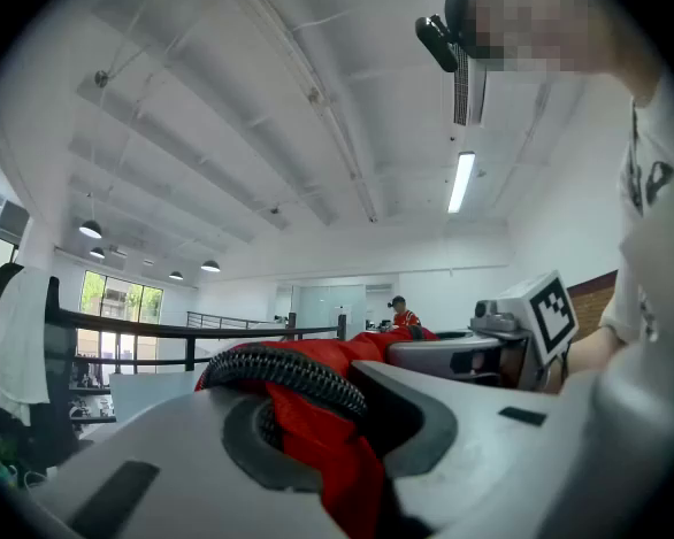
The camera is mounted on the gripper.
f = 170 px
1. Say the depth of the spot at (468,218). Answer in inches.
Around 131.8 inches.
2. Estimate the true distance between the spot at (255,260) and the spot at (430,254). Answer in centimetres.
Around 483.9 centimetres.
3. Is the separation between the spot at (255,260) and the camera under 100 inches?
Nope.
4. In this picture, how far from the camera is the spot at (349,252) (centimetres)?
Around 413.8 centimetres.
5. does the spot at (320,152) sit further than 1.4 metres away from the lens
Yep.
